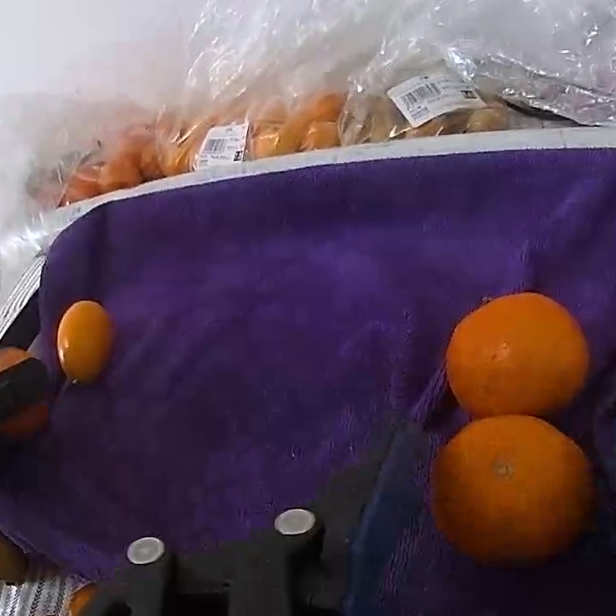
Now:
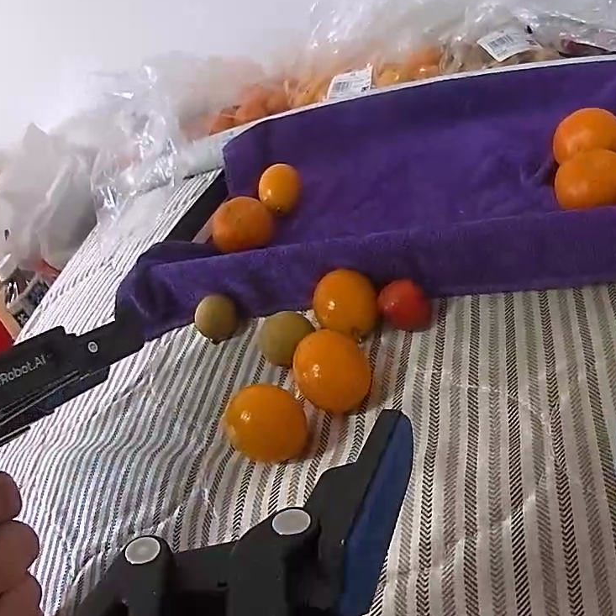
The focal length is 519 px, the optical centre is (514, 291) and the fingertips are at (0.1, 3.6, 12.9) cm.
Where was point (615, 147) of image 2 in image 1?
[560, 396]
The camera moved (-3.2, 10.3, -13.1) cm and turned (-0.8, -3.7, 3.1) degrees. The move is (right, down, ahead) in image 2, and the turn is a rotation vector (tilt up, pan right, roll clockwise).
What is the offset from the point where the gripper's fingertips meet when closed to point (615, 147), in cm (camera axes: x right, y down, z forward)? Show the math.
In image 1: (560, 396)
Lens distortion: small
Without the rotation = (560, 396) rotated by (0.8, 3.7, -3.1) degrees = (599, 386)
Disparity in y = 386 − 147 = 239 px
Pixels from centre = 386 − 291 = 95 px
Depth = (focal length × move down − pixels from centre × move ahead) ÷ disparity = (519 × 10.3 − 95 × (-13.1)) ÷ 239 = (5345.7 − (-1244.5)) ÷ 239 = 6590.2 ÷ 239 = 27.6 cm
Right of the camera ≈ 5.6 cm
Down from the camera ≈ -8.0 cm
Offset = (right, down, depth) − fingertips = (5.6, -8.0, 27.6) − (0.1, 3.6, 12.9) = (5.5, -11.6, 14.7) cm
Would the fingertips close on that exact spot? no
